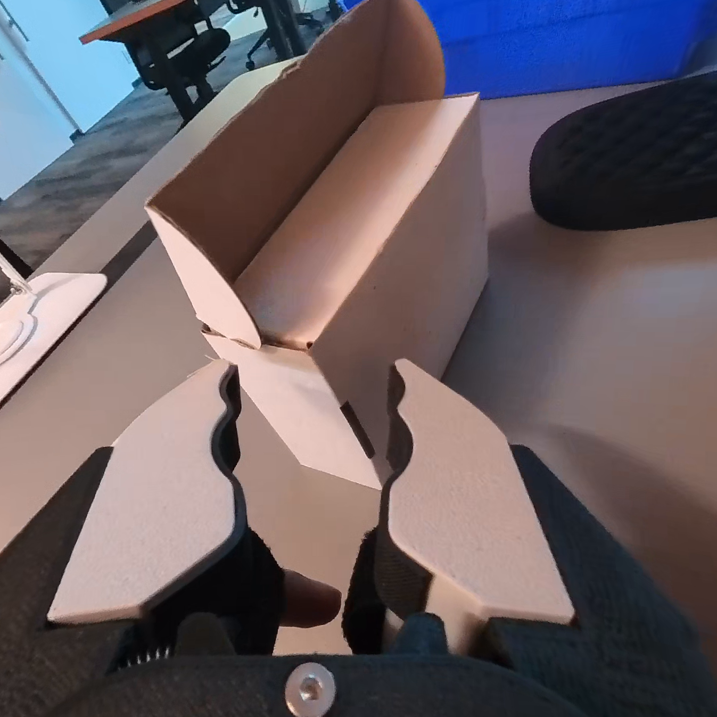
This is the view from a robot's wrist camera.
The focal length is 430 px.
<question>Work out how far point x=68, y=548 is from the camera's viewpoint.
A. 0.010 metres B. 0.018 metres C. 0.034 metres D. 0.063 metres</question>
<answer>D</answer>
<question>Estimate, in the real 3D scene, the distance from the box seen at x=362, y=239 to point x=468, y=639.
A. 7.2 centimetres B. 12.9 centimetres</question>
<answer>B</answer>
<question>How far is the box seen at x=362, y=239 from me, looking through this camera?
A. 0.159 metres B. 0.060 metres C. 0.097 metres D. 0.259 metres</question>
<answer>A</answer>
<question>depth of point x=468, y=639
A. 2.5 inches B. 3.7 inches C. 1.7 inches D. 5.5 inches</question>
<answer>A</answer>
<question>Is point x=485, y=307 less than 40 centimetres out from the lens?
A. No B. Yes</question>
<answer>B</answer>
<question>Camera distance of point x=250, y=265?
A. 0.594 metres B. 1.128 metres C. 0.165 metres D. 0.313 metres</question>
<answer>C</answer>
